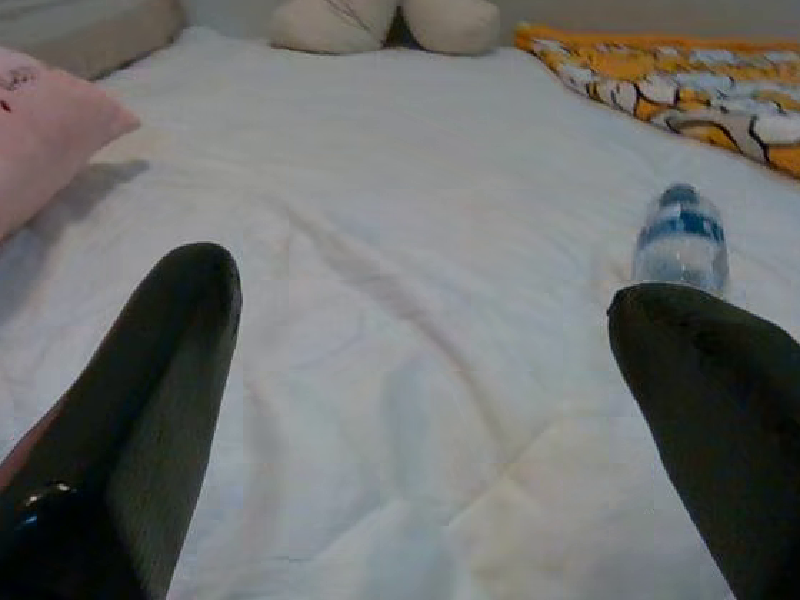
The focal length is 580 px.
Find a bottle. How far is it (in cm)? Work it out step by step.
Position in the image: (683, 239)
Opposite edges: (642, 230), (725, 243)
Apparent size = sqrt((725 - 642)**2 + (243 - 230)**2) = 84 px
True size ~ 5.9 cm
Distance = focal length * true size / apparent size = 580 * 5.9 / 84 = 40.7 cm
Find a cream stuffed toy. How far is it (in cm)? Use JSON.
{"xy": [349, 25], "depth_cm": 114.3}
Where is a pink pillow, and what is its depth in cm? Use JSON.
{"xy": [13, 125], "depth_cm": 40.3}
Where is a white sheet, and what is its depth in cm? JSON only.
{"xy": [432, 436], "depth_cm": 30.8}
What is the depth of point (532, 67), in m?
1.103
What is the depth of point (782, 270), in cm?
46.3
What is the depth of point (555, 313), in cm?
40.4
